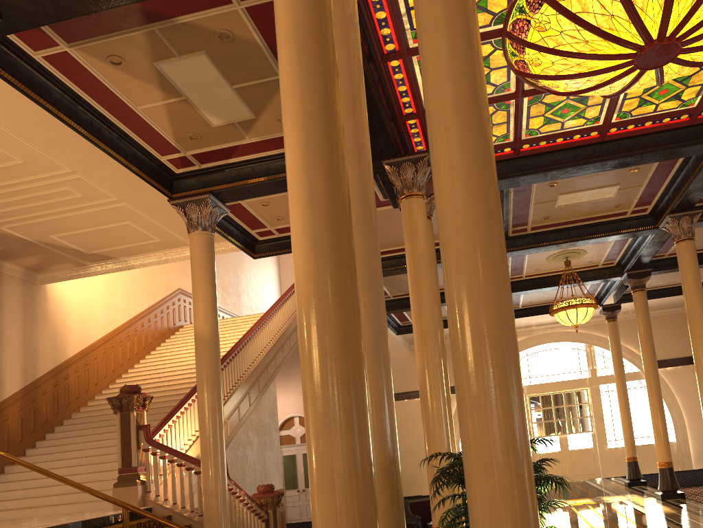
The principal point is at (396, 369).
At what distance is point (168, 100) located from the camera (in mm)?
6881

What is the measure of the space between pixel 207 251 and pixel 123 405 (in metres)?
2.50

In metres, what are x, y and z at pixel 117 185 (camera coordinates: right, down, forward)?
(-4.26, -2.78, 8.97)

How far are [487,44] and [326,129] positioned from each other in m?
4.09

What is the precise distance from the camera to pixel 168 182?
28.1ft

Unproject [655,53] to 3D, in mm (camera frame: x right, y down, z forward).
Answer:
(2530, -3160, 5968)

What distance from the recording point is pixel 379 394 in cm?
393

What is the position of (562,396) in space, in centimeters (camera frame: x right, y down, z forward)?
(662, 104, 2402)

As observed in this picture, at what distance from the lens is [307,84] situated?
10.9ft

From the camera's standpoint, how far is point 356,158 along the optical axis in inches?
163

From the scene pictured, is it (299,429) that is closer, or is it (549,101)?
(549,101)

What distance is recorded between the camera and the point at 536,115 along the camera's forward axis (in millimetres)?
8052

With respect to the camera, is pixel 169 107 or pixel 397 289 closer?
pixel 169 107

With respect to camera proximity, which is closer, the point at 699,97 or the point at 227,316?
the point at 699,97

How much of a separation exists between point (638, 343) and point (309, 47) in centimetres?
2291

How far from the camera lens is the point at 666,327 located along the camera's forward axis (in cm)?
2377

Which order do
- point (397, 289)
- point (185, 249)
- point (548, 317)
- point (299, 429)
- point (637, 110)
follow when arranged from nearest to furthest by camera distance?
1. point (637, 110)
2. point (185, 249)
3. point (397, 289)
4. point (299, 429)
5. point (548, 317)

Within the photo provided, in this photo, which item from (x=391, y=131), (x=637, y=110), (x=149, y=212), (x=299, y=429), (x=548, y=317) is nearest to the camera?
(x=391, y=131)

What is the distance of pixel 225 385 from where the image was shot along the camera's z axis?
11718mm

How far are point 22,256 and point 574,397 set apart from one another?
19.3 meters

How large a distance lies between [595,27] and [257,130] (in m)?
4.22

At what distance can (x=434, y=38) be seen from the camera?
323cm

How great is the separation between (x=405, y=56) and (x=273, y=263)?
20.6 m
